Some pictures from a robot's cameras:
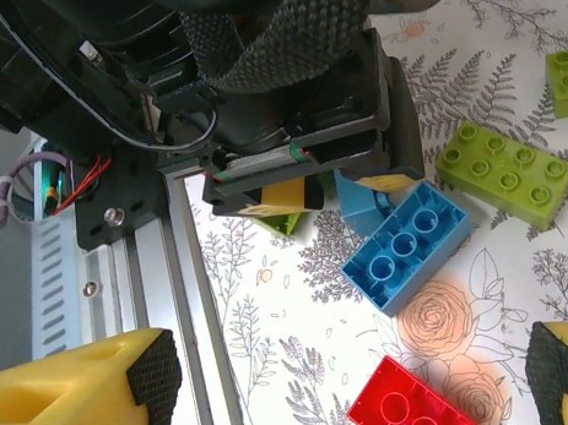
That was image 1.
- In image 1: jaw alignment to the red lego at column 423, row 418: Right: 3.2 cm, down: 11.0 cm.
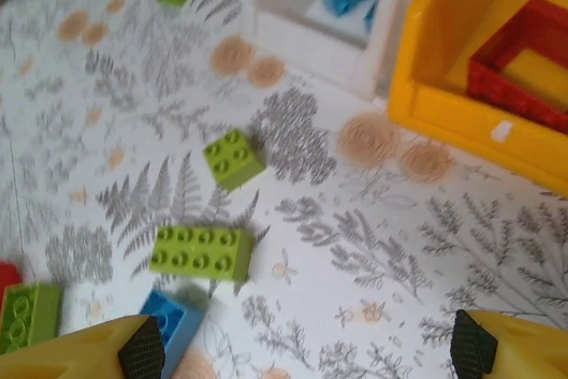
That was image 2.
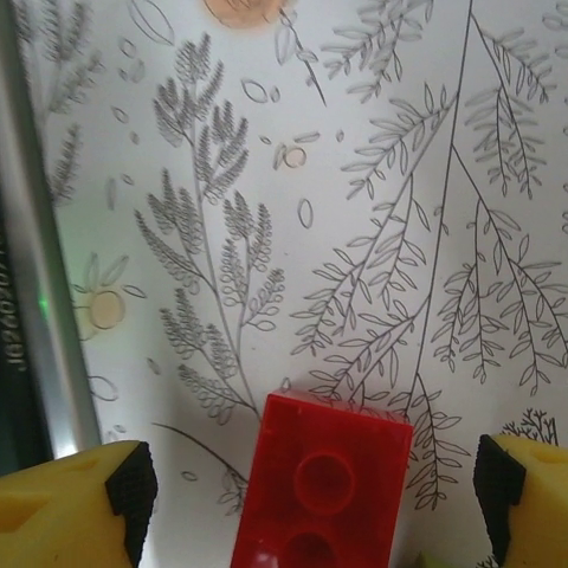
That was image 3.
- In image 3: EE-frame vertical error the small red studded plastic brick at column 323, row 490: Down: 1.0 cm.
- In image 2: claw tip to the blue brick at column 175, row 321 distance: 19.3 cm.
